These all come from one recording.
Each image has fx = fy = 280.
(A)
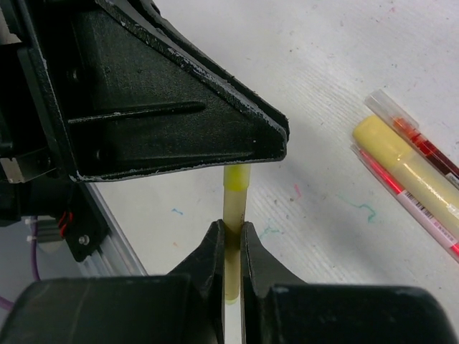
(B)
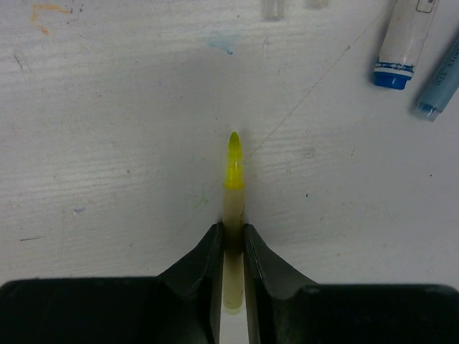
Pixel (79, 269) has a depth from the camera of 15.4 cm.
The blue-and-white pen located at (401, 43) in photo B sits 11.5 cm from the camera.
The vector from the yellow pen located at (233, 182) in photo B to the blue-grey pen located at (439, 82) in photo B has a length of 10.4 cm.
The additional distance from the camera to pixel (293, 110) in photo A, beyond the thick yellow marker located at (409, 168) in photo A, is 6.3 cm.
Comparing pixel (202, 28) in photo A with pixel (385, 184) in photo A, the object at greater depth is pixel (202, 28) in photo A.
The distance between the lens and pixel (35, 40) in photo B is 11.3 cm.
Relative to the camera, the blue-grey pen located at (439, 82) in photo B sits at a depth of 12.6 cm.
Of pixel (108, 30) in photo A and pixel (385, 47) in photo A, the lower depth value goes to pixel (108, 30) in photo A.
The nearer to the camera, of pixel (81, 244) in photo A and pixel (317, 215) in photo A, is pixel (317, 215) in photo A.
